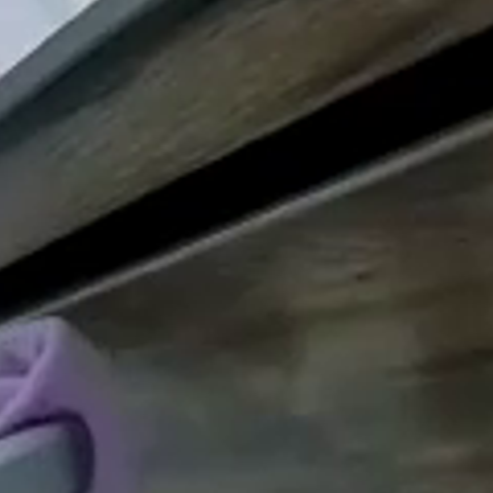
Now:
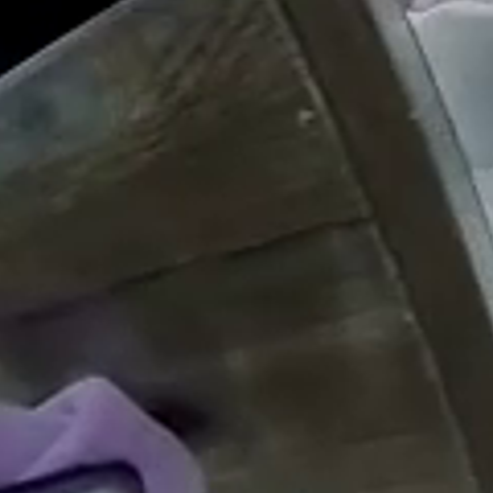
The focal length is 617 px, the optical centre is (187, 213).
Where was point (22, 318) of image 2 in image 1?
[463, 354]
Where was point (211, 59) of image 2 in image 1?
out of view
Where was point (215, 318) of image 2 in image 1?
out of view
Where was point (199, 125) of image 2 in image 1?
out of view
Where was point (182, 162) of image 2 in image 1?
out of view
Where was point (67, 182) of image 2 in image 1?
out of view
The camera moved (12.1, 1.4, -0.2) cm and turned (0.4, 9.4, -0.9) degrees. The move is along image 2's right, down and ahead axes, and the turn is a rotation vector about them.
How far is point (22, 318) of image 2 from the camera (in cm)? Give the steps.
Match in image 1: (463, 354)
Lens distortion: too large to triangulate
Depth ≈ 21.8 cm
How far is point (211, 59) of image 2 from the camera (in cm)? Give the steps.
Match in image 1: out of view, so can't triangulate
Depth ≈ 15.9 cm
